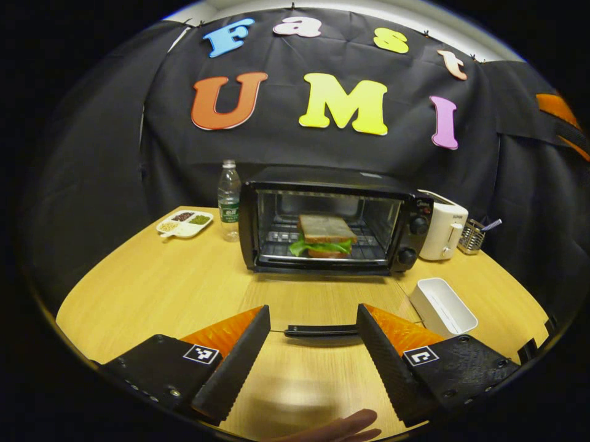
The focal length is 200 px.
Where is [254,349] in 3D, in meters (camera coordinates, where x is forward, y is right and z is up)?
(0.100, -0.029, -0.094)

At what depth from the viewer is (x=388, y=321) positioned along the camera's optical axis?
4.13 inches

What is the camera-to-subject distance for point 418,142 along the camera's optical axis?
59.5cm

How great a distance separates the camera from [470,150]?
565 mm

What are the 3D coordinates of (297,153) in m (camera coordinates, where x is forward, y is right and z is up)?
(0.646, 0.005, 0.265)

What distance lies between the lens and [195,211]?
1.948 feet

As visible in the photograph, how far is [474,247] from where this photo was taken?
40.3 centimetres

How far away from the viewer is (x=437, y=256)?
1.246 feet

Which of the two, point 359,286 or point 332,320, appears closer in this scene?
point 332,320

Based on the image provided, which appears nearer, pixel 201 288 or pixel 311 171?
pixel 201 288

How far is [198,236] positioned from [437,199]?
0.640m

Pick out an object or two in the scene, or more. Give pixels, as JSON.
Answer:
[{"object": "dropped-down glass door", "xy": [326, 301]}]

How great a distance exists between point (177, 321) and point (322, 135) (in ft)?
2.322

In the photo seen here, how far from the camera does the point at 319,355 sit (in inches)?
7.80

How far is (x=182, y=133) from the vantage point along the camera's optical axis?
1.980 ft

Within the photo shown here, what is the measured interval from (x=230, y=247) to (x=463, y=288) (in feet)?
1.795

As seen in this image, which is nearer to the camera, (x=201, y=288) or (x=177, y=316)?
(x=177, y=316)

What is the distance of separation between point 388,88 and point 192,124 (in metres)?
0.779
